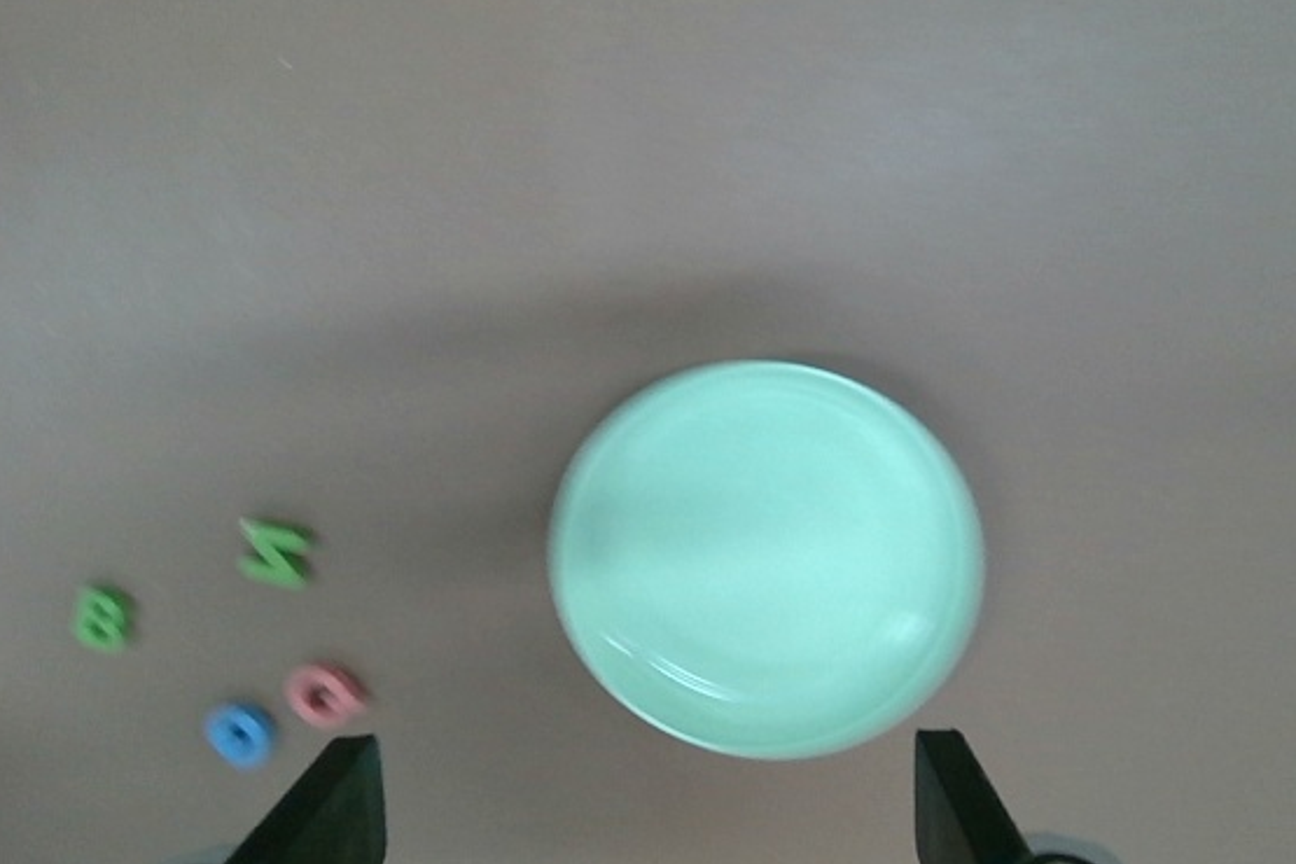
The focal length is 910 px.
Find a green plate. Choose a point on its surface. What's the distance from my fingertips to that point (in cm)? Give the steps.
Where the fingertips would meet: pixel (648, 748), depth ≈ 16.4 cm
Green plate: pixel (767, 554), depth ≈ 44.9 cm
Ahead = object depth − fingertip depth = 44.9 − 16.4 = 28.5 cm
Right of the fingertips ≈ 4.0 cm
Down from the fingertips ≈ 0.7 cm
Total distance = √(ahead² + right² + down²) = √(28.5² + 4.0² + 0.7²) = 28.8 cm
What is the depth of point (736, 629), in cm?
45.8
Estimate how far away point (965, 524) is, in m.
0.42
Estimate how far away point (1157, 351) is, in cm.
41.7
